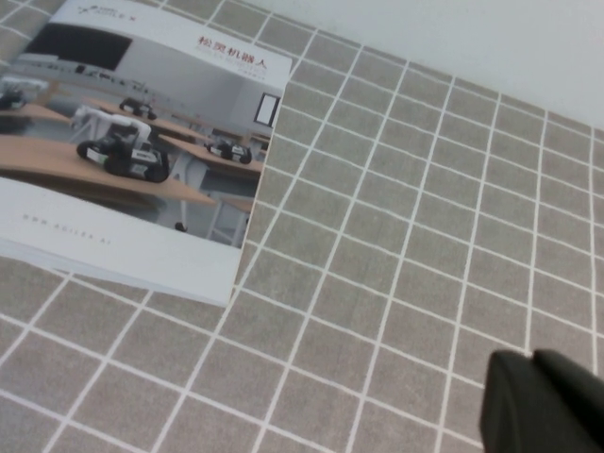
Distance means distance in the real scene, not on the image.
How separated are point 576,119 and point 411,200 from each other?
243 millimetres

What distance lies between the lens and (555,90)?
1.866ft

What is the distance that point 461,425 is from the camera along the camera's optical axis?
0.351 m

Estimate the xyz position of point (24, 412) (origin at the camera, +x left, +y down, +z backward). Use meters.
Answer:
(0.144, 0.091, -0.301)

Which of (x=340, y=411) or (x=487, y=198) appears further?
(x=487, y=198)

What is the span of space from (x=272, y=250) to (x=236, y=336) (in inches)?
2.88

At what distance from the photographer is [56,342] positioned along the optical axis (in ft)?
1.076

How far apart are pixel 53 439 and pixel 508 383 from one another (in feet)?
0.872

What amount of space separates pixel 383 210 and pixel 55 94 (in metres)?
0.266

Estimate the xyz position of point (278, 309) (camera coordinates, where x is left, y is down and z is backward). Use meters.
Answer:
(0.014, 0.046, -0.373)

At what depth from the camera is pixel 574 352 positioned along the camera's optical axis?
404mm

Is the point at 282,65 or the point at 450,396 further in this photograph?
the point at 282,65

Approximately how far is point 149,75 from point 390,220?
23.3 cm

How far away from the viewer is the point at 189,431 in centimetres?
31.4

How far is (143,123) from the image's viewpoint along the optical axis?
44.3 centimetres

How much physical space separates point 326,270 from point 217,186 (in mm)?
102

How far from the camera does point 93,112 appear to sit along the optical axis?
17.14 inches

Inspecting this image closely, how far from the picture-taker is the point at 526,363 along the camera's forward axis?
0.107 meters

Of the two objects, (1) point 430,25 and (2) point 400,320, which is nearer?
(2) point 400,320

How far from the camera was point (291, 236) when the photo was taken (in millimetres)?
413

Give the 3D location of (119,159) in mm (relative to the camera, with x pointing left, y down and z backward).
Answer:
(130, -57, -413)
